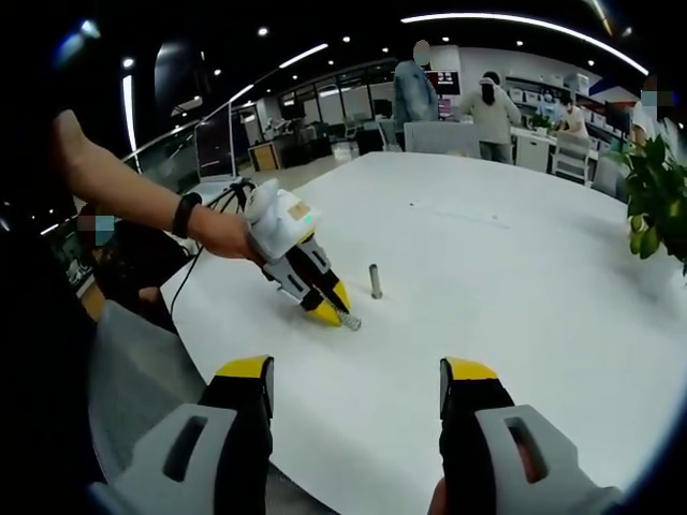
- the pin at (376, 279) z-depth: 32.0 centimetres.
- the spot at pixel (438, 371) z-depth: 22.9 centimetres.
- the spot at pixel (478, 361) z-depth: 22.6 centimetres.
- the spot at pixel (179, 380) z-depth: 24.4 centimetres.
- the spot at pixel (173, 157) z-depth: 396.3 centimetres.
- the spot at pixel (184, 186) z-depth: 440.5 centimetres.
